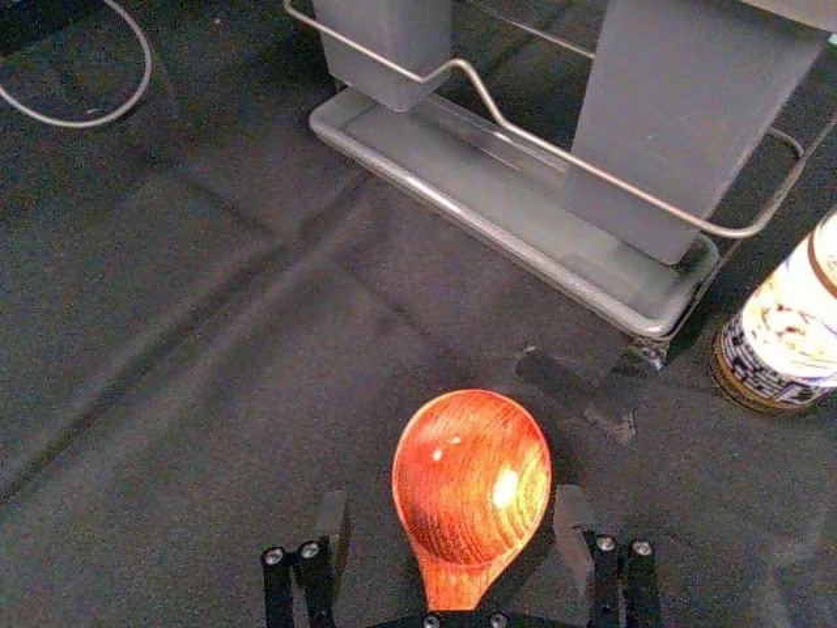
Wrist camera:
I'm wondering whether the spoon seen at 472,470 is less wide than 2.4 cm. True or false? False.
